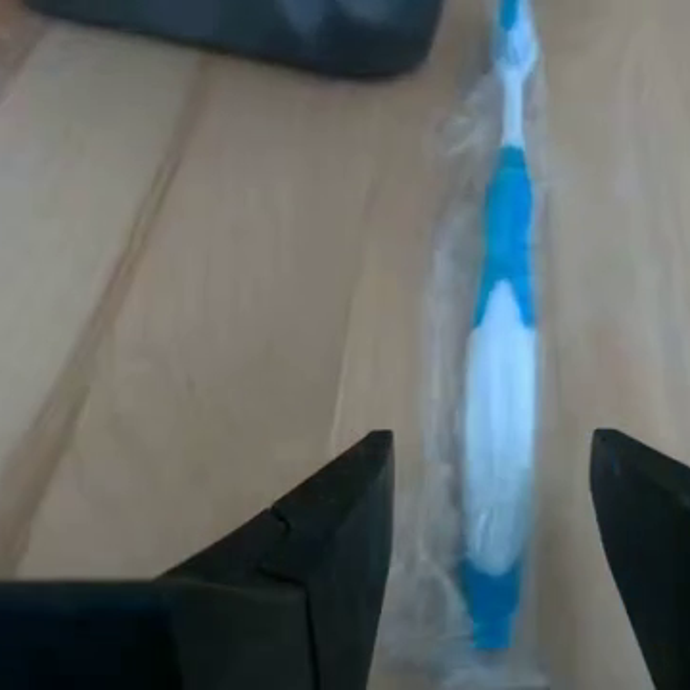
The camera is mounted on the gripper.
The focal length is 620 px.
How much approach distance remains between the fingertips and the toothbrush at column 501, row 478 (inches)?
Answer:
0.3
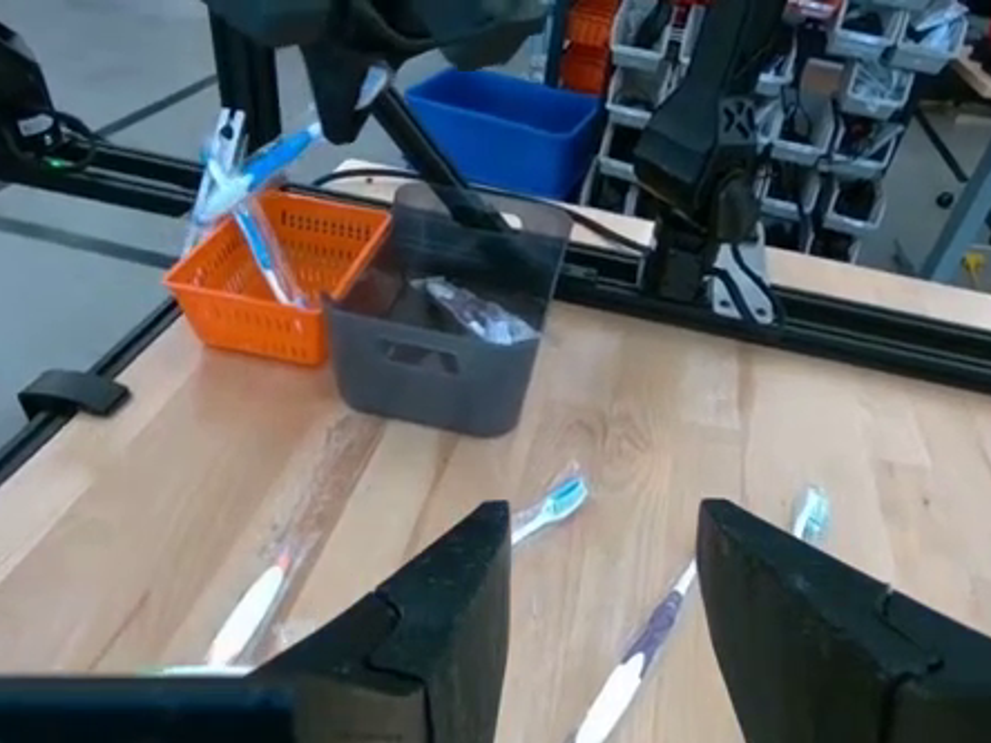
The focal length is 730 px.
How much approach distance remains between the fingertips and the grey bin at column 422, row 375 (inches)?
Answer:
12.9
